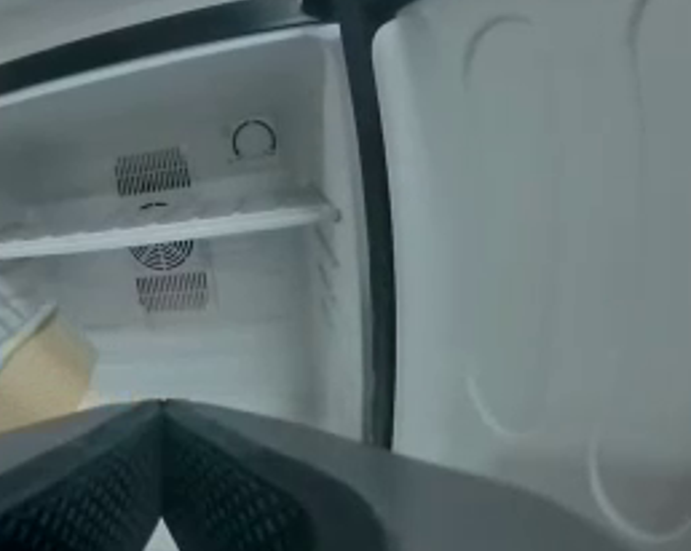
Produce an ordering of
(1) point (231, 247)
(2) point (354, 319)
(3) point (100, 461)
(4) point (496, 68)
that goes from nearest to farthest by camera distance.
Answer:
(3) point (100, 461) < (4) point (496, 68) < (2) point (354, 319) < (1) point (231, 247)

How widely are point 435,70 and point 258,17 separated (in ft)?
0.382

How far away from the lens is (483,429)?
179 mm

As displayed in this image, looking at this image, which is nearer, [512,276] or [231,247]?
[512,276]

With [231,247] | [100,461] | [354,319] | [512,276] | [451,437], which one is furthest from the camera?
[231,247]

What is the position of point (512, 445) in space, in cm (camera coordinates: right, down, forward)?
(6.7, 6.5, 16.4)

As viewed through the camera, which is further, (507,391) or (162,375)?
(162,375)

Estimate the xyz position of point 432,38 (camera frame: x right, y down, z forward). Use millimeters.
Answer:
(38, -85, 143)

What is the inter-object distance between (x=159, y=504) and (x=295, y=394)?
0.439 m

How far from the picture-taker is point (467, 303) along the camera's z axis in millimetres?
174

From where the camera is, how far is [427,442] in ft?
0.674

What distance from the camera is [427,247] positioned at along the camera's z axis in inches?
6.77

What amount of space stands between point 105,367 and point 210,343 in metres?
0.155

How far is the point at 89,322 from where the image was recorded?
1.489ft

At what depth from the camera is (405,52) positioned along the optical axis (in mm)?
147

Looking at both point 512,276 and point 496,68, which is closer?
point 496,68

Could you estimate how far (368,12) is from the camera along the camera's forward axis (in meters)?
0.154

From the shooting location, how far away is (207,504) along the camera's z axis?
0.287 ft

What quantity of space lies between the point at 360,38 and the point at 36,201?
0.442 m

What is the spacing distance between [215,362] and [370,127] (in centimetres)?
40.8

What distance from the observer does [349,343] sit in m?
0.316

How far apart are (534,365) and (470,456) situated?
0.062 metres

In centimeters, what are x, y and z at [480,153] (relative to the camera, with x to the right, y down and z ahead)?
(4.9, -4.1, 14.7)
